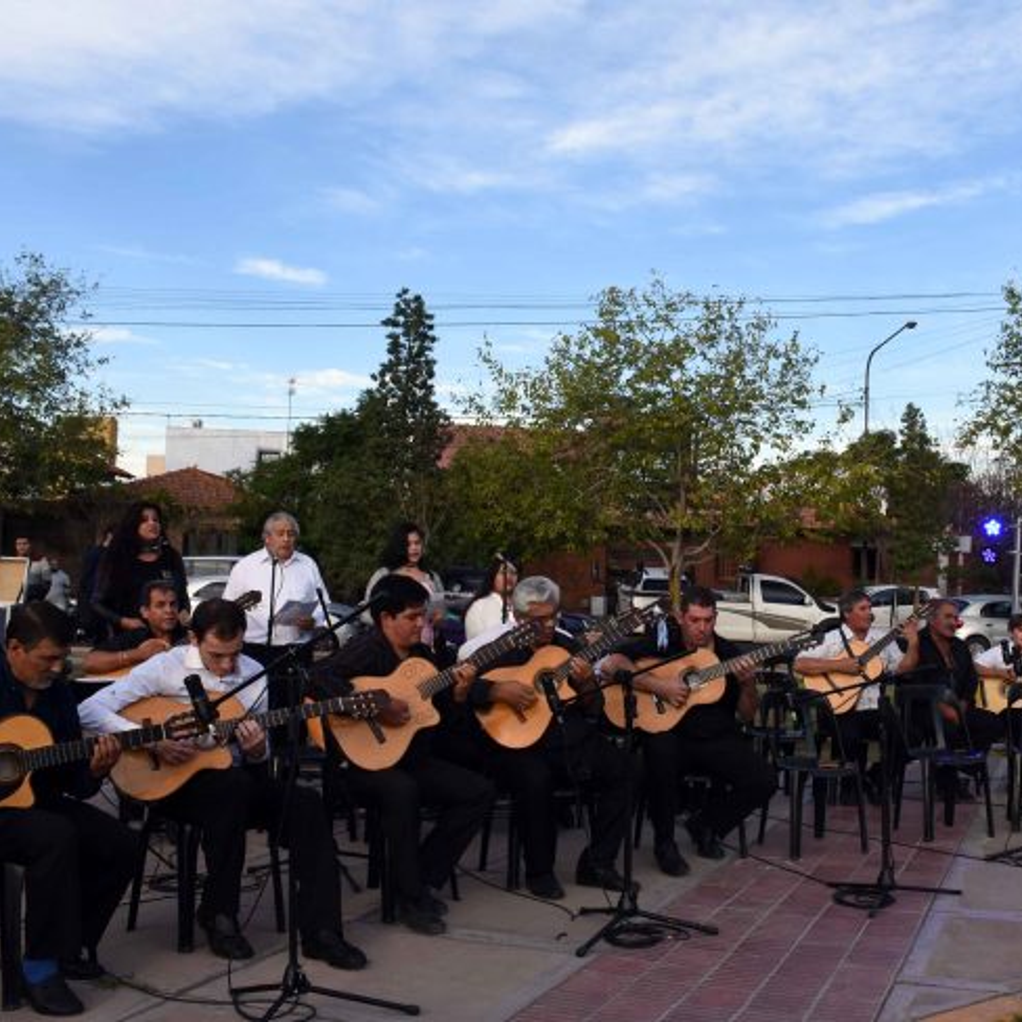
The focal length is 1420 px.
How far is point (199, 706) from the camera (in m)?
5.234
